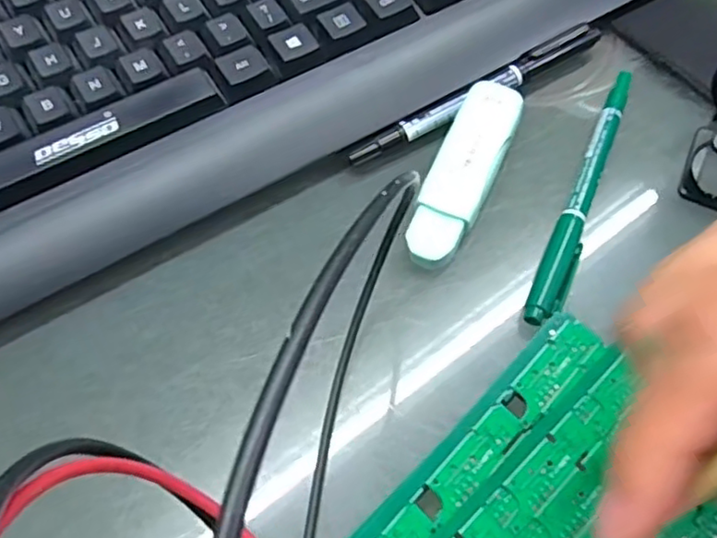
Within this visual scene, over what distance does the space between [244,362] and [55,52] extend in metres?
0.15

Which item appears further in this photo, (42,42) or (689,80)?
(689,80)

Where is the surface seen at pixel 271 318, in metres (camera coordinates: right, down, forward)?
(-0.032, 0.019, 0.243)

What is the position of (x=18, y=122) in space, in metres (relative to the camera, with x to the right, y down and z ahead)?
(-0.128, -0.055, 0.250)

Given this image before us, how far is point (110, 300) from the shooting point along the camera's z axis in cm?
25.5

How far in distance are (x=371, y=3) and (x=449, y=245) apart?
11.8 cm

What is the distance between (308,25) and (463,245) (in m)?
0.12

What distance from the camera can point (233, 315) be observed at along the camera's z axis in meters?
0.24

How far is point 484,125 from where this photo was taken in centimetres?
26.2

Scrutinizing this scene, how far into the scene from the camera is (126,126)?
253mm

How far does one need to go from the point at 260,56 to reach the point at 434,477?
180 mm

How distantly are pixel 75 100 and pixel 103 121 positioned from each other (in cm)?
1.6

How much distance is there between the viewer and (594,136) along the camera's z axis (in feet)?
0.91

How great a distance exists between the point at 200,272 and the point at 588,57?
0.21 metres

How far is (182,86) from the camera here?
10.27 inches

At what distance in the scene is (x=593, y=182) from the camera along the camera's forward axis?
0.858ft

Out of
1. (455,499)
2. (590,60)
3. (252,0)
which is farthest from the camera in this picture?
(590,60)

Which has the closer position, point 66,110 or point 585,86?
point 66,110

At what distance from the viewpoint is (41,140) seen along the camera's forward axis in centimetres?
24.6

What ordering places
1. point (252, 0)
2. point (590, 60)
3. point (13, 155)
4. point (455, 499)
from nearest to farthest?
point (455, 499) → point (13, 155) → point (252, 0) → point (590, 60)

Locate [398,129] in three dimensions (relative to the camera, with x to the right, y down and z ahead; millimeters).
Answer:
(18, -61, 277)

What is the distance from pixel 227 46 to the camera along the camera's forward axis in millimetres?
270
